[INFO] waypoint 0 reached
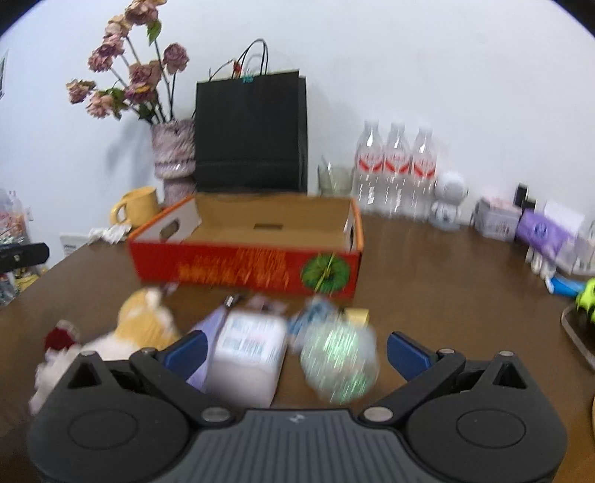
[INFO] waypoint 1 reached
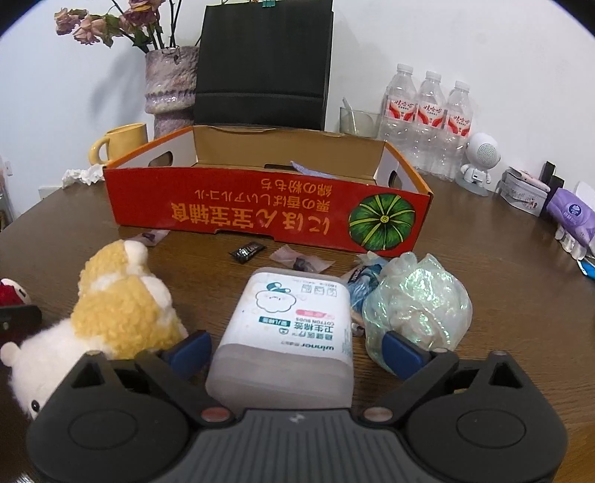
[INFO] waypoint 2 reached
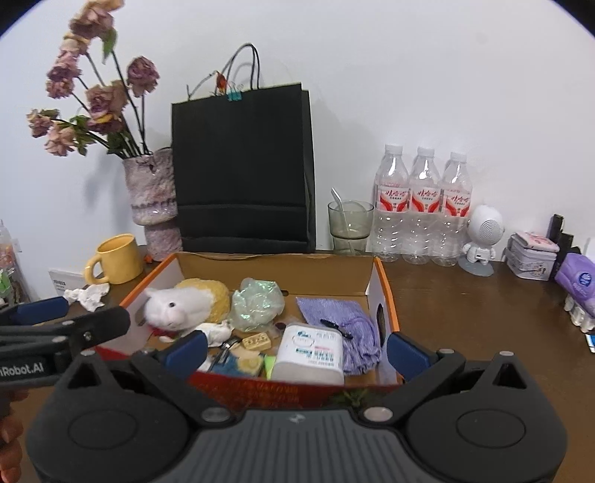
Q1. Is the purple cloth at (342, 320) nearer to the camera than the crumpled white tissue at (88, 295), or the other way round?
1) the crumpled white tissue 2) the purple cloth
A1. 2

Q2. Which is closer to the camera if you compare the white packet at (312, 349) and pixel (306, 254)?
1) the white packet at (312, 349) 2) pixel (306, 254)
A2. 1

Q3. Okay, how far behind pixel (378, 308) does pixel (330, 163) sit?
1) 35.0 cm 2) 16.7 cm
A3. 2

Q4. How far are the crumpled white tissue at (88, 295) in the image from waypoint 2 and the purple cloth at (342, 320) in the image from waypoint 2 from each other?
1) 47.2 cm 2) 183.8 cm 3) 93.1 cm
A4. 1

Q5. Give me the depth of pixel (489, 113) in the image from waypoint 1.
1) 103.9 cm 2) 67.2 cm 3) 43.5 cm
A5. 3

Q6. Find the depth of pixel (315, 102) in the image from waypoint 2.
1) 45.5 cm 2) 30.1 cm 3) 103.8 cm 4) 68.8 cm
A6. 1

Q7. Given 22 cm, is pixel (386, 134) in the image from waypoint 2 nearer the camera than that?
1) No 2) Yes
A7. 1

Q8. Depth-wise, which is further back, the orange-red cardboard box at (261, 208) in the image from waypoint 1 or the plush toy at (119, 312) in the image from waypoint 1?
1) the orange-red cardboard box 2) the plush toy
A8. 1

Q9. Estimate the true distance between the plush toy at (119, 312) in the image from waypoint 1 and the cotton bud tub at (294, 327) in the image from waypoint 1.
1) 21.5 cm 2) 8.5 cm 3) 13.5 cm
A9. 2

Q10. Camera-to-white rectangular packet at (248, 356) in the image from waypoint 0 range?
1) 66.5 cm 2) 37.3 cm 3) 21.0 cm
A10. 3

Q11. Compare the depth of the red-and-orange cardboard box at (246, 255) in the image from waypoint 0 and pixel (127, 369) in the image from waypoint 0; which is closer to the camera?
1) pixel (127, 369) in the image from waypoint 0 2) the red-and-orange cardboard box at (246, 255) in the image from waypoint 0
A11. 1

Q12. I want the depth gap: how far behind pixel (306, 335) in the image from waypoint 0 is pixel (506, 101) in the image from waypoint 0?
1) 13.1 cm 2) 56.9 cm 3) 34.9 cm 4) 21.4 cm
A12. 4

